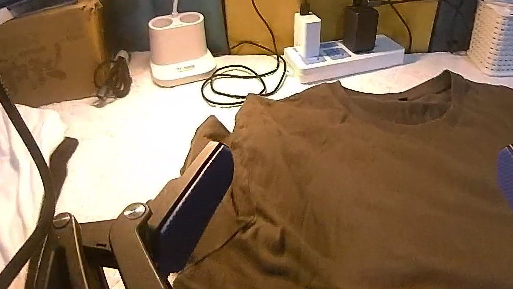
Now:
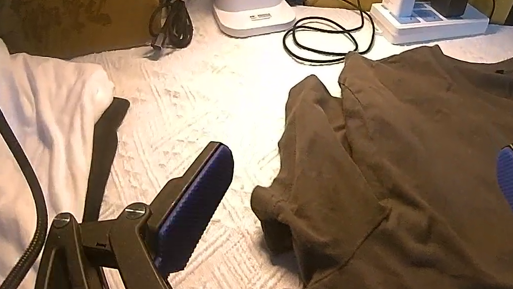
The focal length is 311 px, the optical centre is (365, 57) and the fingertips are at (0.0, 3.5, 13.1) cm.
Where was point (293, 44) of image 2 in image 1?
[210, 90]
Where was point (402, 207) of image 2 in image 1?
[262, 222]
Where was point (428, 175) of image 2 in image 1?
[300, 197]
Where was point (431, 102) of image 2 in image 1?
[320, 133]
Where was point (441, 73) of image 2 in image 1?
[336, 106]
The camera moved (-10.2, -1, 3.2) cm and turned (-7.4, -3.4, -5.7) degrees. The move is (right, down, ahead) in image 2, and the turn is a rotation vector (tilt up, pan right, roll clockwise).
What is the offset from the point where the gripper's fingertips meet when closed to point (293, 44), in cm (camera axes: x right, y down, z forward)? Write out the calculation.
In image 1: (210, 90)
Lens distortion: too large to triangulate
Depth by eye: about 36.1 cm
Right of the camera: about -8.5 cm
Down from the camera: about -1.6 cm
Offset = (right, down, depth) - fingertips = (-8.5, -1.6, 36.1) - (0.0, 3.5, 13.1) = (-8.5, -5.1, 23.0) cm
Between the fingers? no
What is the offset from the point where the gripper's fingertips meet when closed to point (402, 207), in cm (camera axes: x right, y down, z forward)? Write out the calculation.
In image 1: (262, 222)
Lens distortion: too large to triangulate
Depth by eye: about 19.1 cm
Right of the camera: about 2.5 cm
Down from the camera: about 10.1 cm
Offset = (right, down, depth) - fingertips = (2.5, 10.1, 19.1) - (0.0, 3.5, 13.1) = (2.5, 6.6, 6.0) cm
Between the fingers? no
